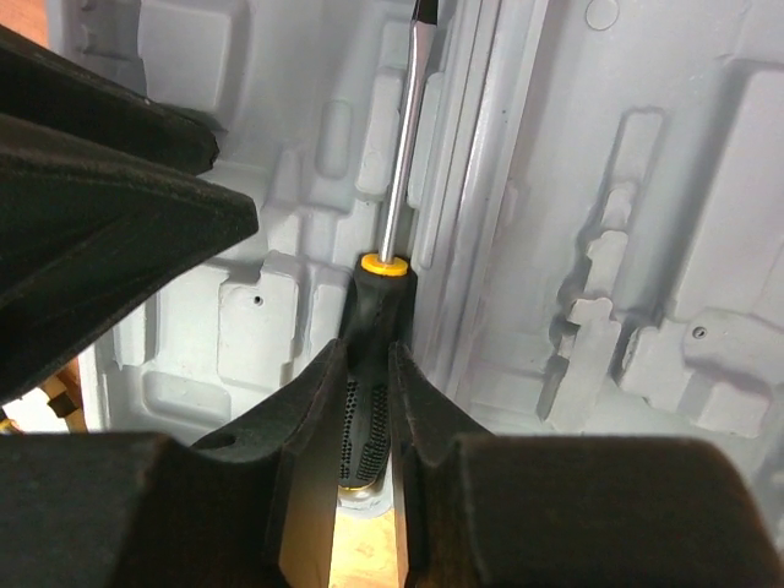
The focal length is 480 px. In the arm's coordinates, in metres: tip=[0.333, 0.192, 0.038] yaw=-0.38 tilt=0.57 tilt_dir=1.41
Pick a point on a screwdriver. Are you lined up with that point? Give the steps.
Screwdriver: pixel (380, 299)
Going straight down, the gripper lands at: (367, 353)
Error right in the picture ≈ 0.004 m
Error up in the picture ≈ 0.019 m
Picture right, in the arm's axes = (cos(yaw), sin(yaw)) = (cos(-0.38), sin(-0.38)) = (0.929, -0.371)
Picture up, in the arm's axes = (-sin(yaw), cos(yaw)) = (0.371, 0.929)
Move = error right × picture right + error up × picture up = 0.004 × (0.929, -0.371) + 0.019 × (0.371, 0.929) = (0.011, 0.016) m
Target = tip + move = (0.333, 0.192) + (0.011, 0.016) = (0.344, 0.208) m
Distance to move = √(0.011² + 0.016²) = 0.019 m
Lined up (within 0.02 m)? 0.019 < 0.02, so yes
